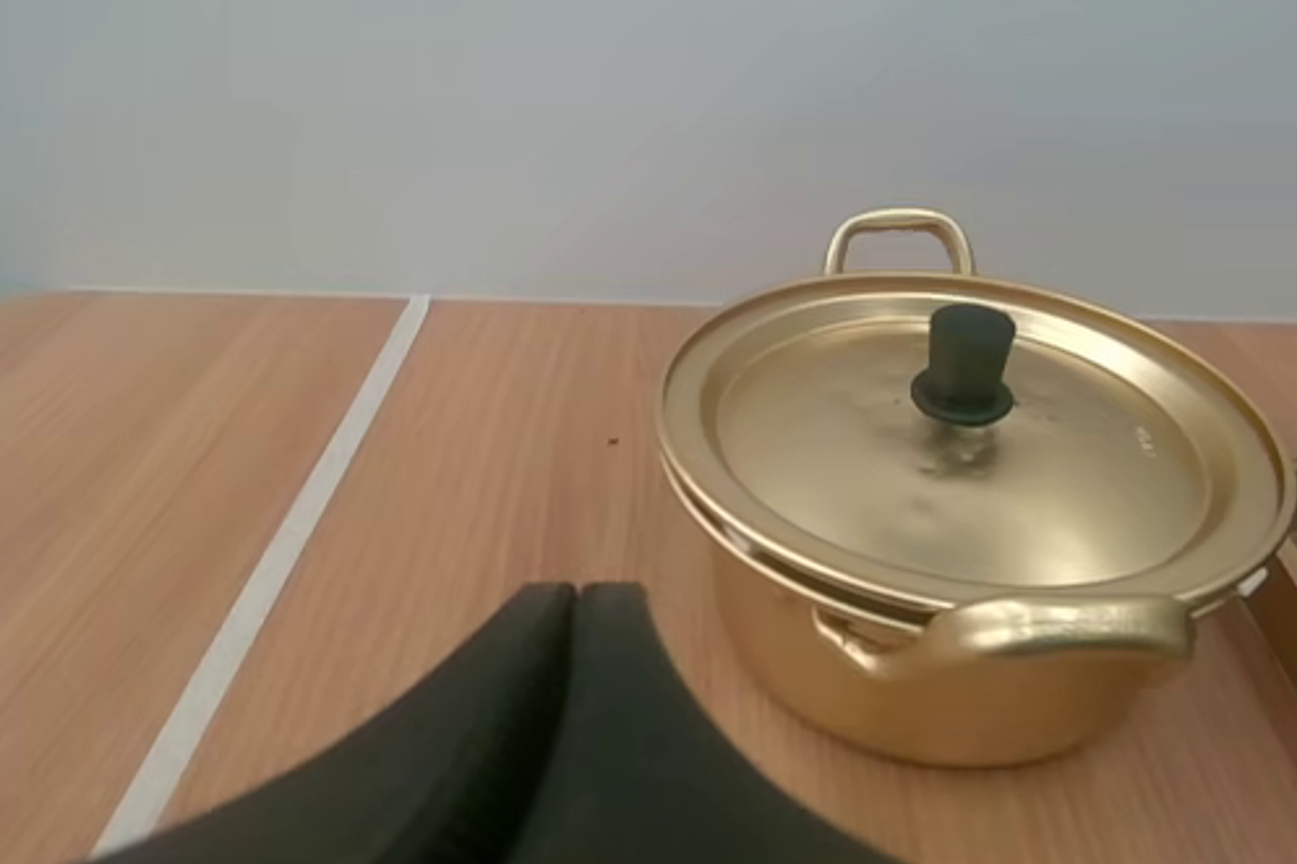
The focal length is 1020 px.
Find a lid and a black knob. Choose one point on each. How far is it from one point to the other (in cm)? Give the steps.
Lid: pixel (932, 439), depth ≈ 26.9 cm
Black knob: pixel (956, 392), depth ≈ 27.5 cm
Difference in the image plane ≈ 1.5 cm
Depth difference = 27.5 − 26.9 = 0.6 cm
Straight-line distance = √(difference in the image plane² + depth difference²) = √(1.5² + 0.6²) = 1.6 cm
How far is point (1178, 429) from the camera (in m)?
0.287
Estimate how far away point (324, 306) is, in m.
0.494
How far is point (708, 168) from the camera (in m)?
0.462
